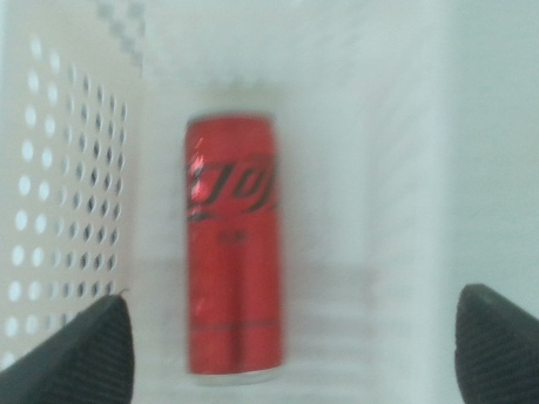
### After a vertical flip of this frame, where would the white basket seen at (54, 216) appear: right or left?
left

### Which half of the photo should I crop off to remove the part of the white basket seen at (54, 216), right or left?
left

